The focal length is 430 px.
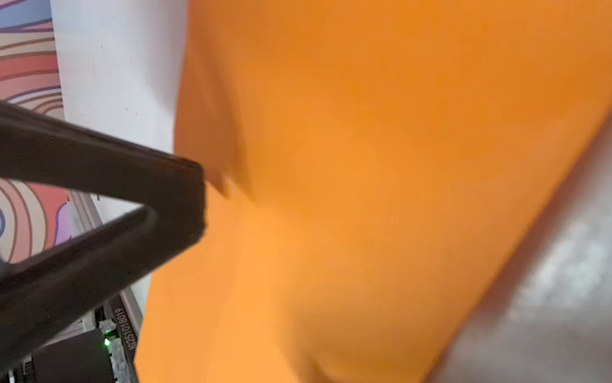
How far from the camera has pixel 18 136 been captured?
8.8 cm

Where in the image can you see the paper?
(413, 58)

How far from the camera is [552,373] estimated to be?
0.06 meters

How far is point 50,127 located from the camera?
9.3 centimetres

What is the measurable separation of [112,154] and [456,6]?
79 mm

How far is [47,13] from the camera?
1.523ft

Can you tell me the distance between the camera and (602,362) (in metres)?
0.06

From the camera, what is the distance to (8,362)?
0.09m

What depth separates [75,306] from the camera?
0.326 feet

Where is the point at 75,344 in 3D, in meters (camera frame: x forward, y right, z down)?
(0.320, -0.177, 0.108)

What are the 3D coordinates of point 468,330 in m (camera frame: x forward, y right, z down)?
(0.074, 0.026, 0.021)

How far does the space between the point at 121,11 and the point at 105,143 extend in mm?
143

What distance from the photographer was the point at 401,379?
8.9 centimetres
